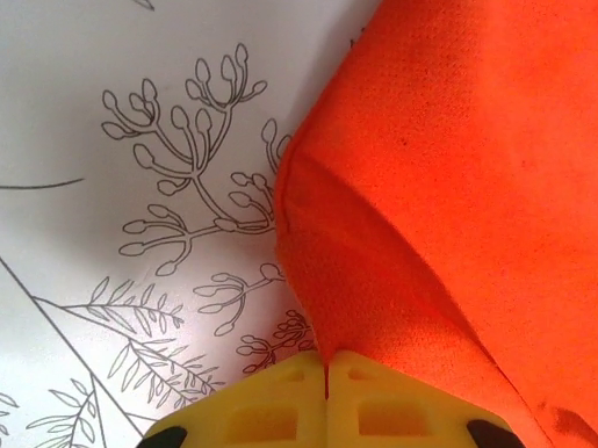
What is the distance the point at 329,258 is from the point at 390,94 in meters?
0.04

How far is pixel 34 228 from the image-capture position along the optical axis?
9.5 centimetres

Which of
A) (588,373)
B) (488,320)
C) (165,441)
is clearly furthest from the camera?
(588,373)

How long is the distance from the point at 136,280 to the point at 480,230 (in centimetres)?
8.6

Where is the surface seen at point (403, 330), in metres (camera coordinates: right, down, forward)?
(0.024, 0.024, 0.103)

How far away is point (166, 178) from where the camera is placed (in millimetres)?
101

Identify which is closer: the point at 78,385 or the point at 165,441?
the point at 165,441

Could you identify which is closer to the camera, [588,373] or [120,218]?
[120,218]

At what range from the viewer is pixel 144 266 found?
10.7cm

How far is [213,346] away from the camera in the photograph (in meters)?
0.12

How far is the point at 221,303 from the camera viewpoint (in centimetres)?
11.8

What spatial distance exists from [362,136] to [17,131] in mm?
69

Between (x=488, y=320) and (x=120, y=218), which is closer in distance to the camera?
(x=120, y=218)

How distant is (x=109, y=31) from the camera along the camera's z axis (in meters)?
0.09

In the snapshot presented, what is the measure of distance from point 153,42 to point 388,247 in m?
0.07

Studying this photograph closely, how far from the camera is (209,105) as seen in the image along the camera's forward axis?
9.9 centimetres

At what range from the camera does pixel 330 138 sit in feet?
0.33

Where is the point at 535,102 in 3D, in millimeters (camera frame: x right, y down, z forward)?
(59, -30, 110)

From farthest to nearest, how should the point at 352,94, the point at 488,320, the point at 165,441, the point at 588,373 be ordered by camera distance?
the point at 588,373 > the point at 488,320 > the point at 352,94 > the point at 165,441

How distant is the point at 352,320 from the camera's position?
0.10 m

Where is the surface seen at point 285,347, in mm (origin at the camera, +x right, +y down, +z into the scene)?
(-4, 35, 130)

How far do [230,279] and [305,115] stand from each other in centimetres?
4.5
